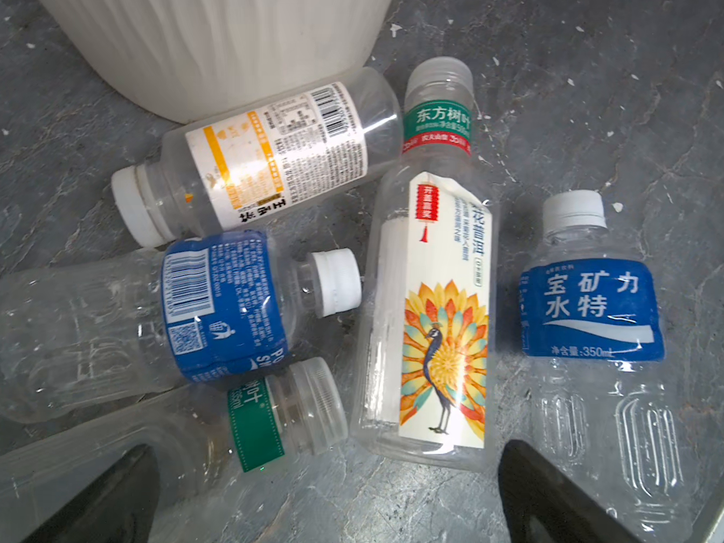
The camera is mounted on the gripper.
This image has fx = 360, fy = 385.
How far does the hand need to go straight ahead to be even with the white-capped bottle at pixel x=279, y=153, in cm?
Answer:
about 12 centimeters
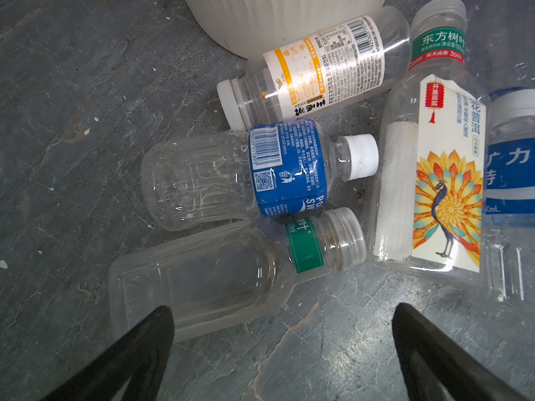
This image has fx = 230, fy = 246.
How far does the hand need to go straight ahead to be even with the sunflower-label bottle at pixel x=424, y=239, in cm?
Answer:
about 4 centimeters
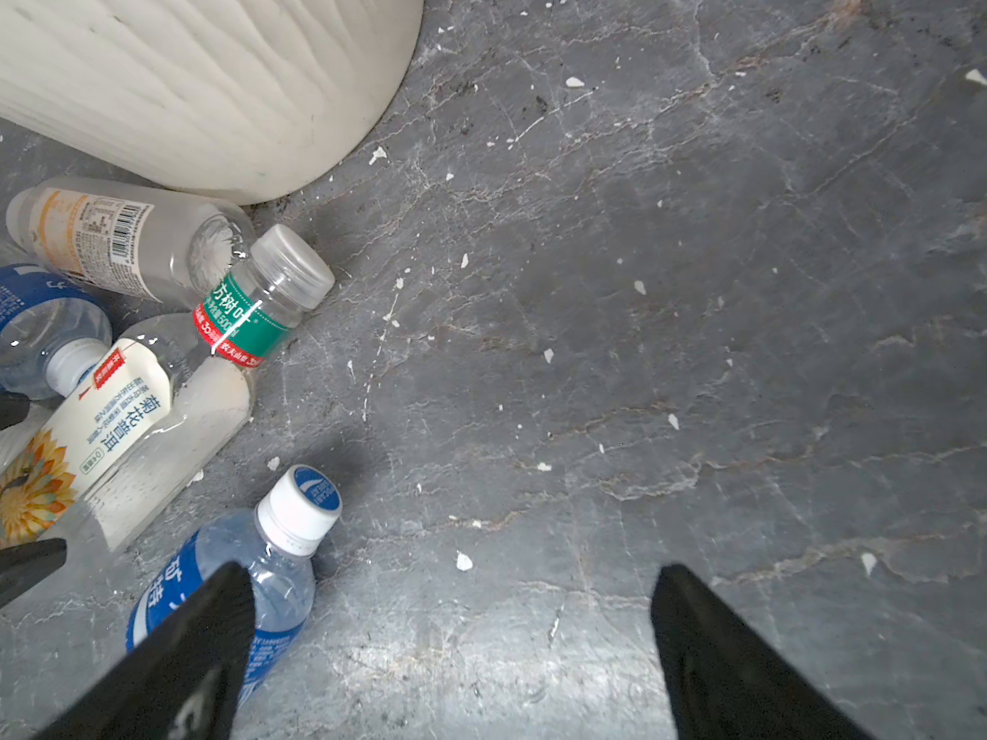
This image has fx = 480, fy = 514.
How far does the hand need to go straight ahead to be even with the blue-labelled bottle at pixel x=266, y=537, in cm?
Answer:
about 8 centimeters
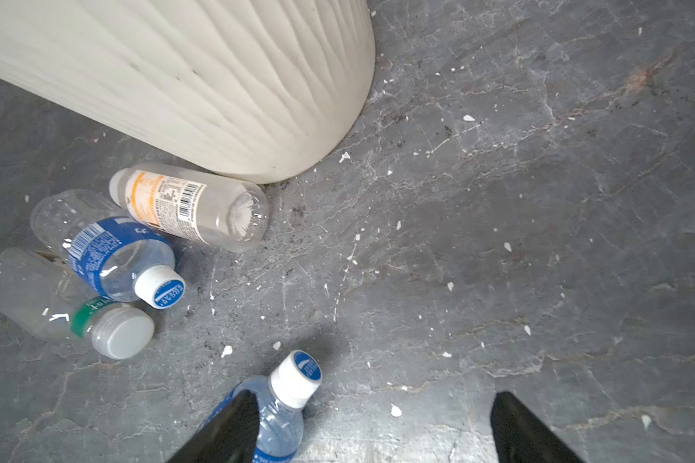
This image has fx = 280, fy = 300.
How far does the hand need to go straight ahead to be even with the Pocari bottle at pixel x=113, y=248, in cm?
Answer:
about 15 centimeters
